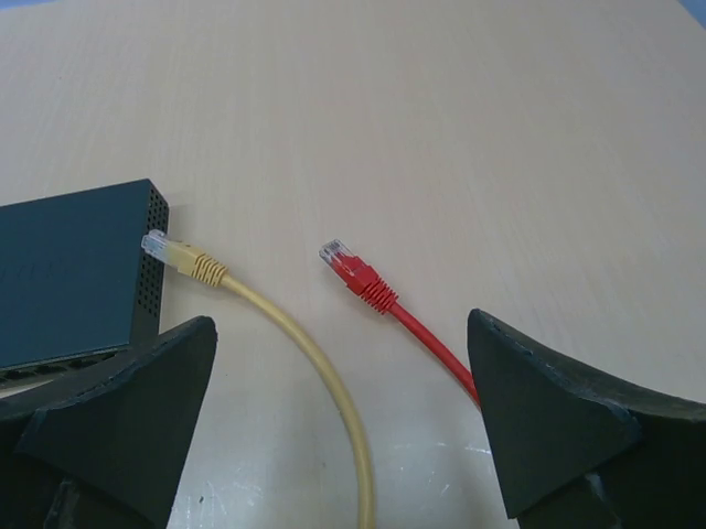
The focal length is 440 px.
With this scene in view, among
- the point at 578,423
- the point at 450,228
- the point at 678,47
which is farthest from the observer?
the point at 678,47

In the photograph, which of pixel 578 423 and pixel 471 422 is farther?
pixel 471 422

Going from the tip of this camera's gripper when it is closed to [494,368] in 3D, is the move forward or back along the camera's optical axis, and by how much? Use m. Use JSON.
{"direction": "back", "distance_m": 0.029}

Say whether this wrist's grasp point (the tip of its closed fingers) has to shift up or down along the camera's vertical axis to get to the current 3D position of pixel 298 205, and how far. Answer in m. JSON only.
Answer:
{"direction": "up", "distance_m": 0.055}

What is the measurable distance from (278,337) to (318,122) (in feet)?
0.50

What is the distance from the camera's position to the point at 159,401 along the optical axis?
0.11 meters

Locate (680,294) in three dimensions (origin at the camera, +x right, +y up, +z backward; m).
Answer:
(0.153, -0.013, -0.203)

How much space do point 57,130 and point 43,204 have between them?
104 mm

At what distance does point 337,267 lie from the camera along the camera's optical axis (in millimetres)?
210

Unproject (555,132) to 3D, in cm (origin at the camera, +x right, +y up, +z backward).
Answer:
(12.2, 8.2, -26.4)

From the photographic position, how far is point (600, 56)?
0.977 feet

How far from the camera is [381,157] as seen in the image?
0.27 m

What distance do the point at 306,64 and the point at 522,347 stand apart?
11.22 inches

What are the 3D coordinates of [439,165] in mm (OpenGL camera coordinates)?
(50, 60, -258)

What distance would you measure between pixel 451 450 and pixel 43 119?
0.35m

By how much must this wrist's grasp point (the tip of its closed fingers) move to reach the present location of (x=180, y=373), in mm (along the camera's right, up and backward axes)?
(-43, -10, 29)

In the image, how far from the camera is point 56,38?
377 mm

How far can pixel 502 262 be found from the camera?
221 millimetres

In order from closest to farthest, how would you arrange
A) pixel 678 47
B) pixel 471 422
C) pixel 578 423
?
pixel 578 423, pixel 471 422, pixel 678 47

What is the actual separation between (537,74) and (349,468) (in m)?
0.28

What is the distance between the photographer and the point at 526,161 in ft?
0.83

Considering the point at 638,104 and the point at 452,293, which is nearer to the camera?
the point at 452,293

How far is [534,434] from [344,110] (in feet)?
0.81

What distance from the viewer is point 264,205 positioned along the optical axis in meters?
0.26

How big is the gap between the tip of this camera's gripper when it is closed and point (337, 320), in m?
0.06

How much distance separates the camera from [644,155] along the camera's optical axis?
24.9 cm

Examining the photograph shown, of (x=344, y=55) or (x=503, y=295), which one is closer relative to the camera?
(x=503, y=295)
